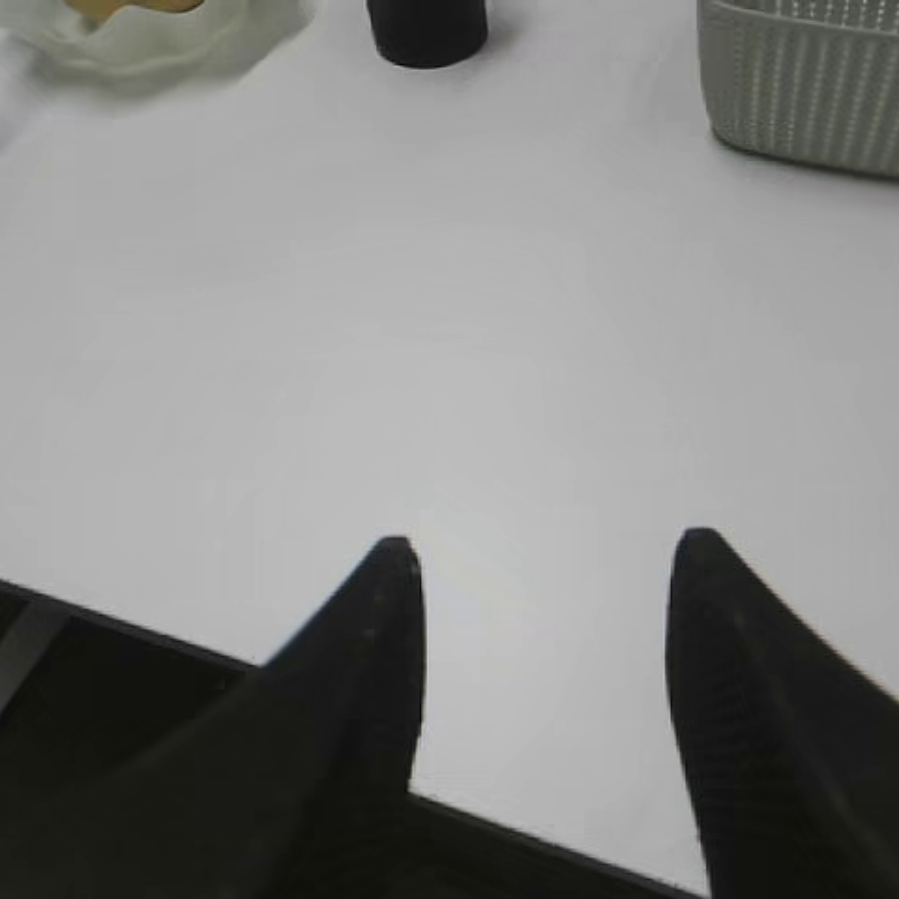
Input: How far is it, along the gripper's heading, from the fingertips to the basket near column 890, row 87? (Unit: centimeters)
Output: 37.4 cm.
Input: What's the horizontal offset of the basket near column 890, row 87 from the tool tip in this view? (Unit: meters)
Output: 0.174 m right.
